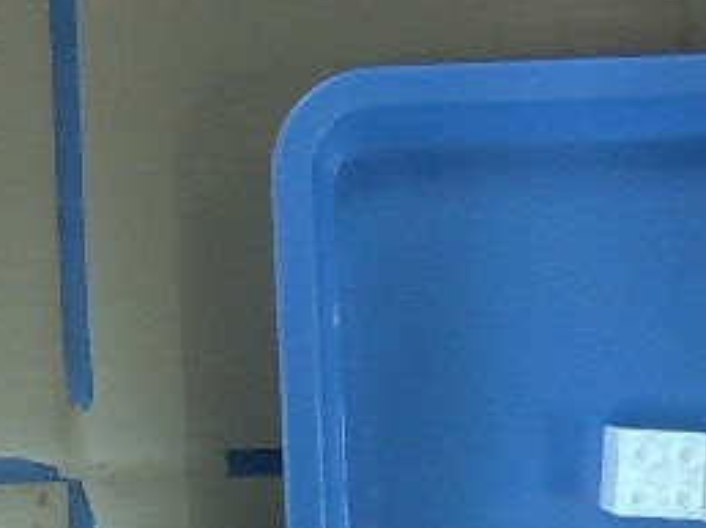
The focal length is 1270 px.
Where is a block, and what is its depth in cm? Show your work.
Pixel: (655, 469)
Edge pixels: (604, 470), (705, 477)
Apparent size = √((705 − 604)² + (477 − 470)²) = 101 px
Actual size ≈ 3.7 cm
Depth = focal length × actual size / apparent size = 1270 × 3.7 / 101 = 46.5 cm
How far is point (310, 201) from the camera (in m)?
0.452
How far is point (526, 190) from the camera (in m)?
0.481
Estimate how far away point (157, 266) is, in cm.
48.5
